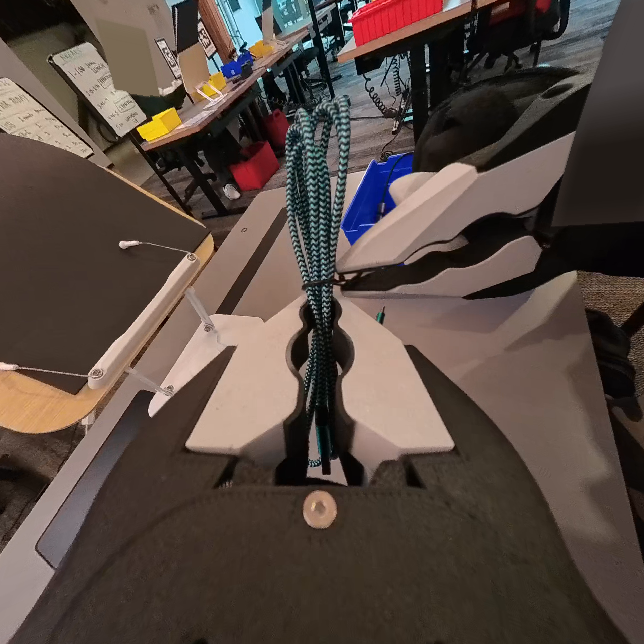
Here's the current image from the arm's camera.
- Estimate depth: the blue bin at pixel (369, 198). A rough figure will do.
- approx. 0.54 meters
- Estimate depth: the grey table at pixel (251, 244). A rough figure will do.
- approx. 0.72 meters
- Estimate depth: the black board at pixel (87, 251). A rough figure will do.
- approx. 0.36 meters
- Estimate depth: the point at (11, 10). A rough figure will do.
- approx. 4.37 meters
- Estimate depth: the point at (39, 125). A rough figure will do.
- approx. 1.11 meters
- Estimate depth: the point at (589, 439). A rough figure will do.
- approx. 0.27 meters
